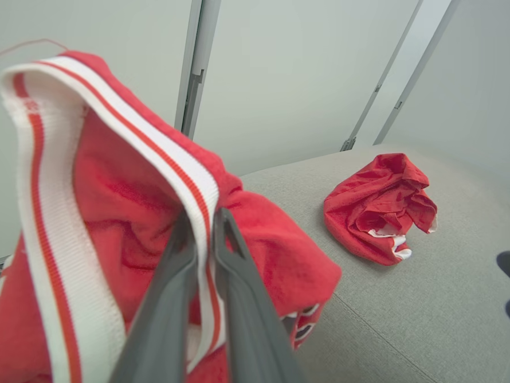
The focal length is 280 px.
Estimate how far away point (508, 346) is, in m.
0.378
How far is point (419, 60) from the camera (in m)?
1.192
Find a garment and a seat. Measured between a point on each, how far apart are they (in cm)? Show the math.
Garment: pixel (376, 208), depth ≈ 43.8 cm
Seat: pixel (419, 310), depth ≈ 38.7 cm
Gap in the image plane ≈ 14.6 cm
Depth gap = 43.8 − 38.7 = 5.1 cm
Distance = √(gap in the image plane² + depth gap²) = √(14.6² + 5.1²) = 15.5 cm
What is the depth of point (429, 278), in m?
0.436
